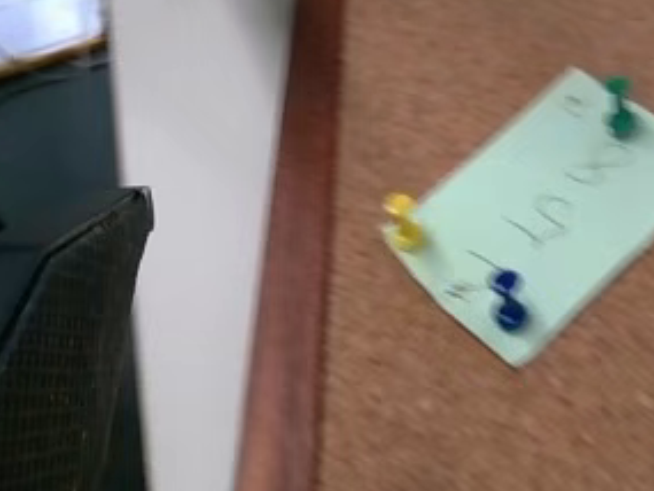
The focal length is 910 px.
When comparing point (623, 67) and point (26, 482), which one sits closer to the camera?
point (26, 482)

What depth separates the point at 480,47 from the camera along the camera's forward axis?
250 mm

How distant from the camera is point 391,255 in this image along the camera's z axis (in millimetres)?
219

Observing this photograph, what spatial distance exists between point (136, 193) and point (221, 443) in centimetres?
11.4

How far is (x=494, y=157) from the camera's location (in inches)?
8.87

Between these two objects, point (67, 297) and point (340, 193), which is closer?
point (67, 297)

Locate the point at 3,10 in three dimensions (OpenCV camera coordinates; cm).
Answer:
(-52.7, -38.5, 146.9)

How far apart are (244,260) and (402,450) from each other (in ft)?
0.233

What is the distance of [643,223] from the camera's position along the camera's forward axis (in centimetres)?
20.3

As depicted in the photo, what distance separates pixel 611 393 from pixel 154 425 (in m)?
0.101

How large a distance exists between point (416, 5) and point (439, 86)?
3.6 cm

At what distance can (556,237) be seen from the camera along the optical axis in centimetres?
20.8

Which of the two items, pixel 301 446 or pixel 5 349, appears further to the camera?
pixel 301 446

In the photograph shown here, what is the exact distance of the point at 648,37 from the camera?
0.766 ft

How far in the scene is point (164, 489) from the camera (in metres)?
0.205

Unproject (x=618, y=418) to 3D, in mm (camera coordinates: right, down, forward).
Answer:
(57, 33, 181)

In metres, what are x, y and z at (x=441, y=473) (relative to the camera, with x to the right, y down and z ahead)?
(0.023, 0.044, 0.185)

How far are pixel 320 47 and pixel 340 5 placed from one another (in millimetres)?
19

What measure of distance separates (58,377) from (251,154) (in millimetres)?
186

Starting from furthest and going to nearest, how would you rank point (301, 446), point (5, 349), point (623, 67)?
point (623, 67)
point (301, 446)
point (5, 349)

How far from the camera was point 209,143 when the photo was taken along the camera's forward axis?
0.268 metres

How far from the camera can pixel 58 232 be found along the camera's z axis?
0.274 ft

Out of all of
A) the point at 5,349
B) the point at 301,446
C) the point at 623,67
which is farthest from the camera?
the point at 623,67
